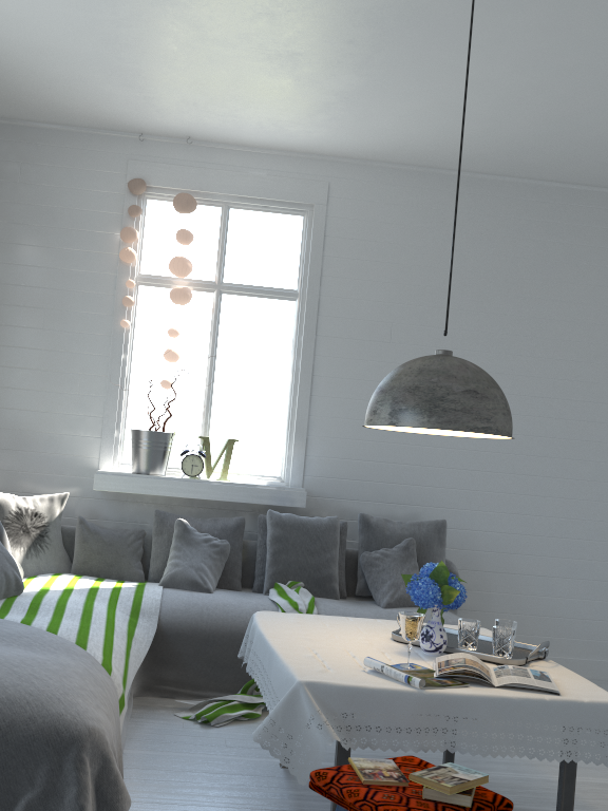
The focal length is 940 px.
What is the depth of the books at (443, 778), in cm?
257.3
